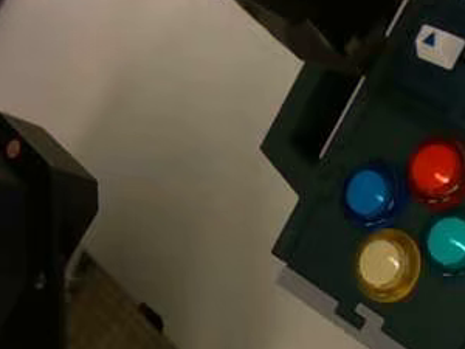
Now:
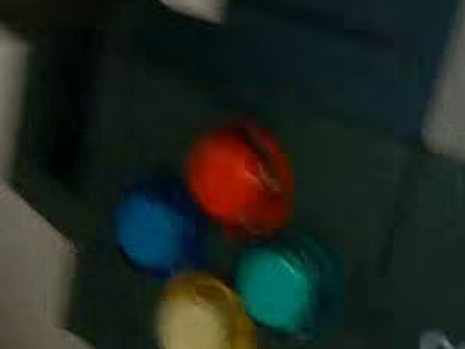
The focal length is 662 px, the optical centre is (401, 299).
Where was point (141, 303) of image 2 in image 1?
[347, 243]
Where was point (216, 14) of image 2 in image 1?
[448, 63]
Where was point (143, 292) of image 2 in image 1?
[350, 236]
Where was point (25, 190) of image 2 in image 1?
[271, 153]
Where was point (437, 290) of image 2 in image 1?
out of view
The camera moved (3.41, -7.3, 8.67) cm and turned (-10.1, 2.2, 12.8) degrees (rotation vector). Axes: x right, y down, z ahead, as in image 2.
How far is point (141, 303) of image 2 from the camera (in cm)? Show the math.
Match in image 1: (347, 243)
Lens distortion: small
With the camera's turn undone = (347, 243) rotated by (10.1, -2.2, -12.8) degrees = (295, 140)
Disparity in y = 140 - 303 = -163 px
Pixels from centre = 140 - 299 = -159 px
Depth = (focal length × move down - pixels from centre × move ahead) / disparity = (662 × (-7.3) - (-159) × 8.67) / (-163) = (-4832.6 - (-1378.53)) / (-163) = -3454.07 / (-163) = 21.2 cm
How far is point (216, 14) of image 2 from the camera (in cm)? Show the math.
Match in image 1: (448, 63)
Lens distortion: small
With the camera's turn undone = (448, 63) rotated by (10.1, -2.2, -12.8) degrees = (354, -80)
Disparity in x = 354 - 216 = 138 px
Pixels from centre = 354 - 401 = -47 px
Depth = (focal length × move right - pixels from centre × move ahead) / disparity = (662 × 3.41 - (-47) × 8.67) / 138 = (2257.42 - (-407.49)) / 138 = 2664.91 / 138 = 19.3 cm
